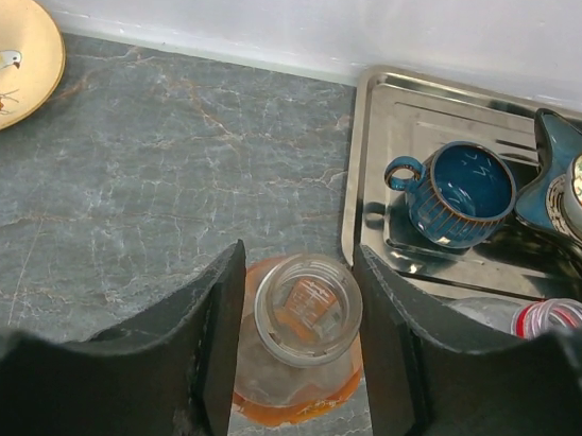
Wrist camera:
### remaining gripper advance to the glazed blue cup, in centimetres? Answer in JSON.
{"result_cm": 17.1}

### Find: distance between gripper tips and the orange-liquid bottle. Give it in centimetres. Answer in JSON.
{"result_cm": 3.6}

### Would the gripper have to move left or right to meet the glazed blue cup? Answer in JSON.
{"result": "right"}

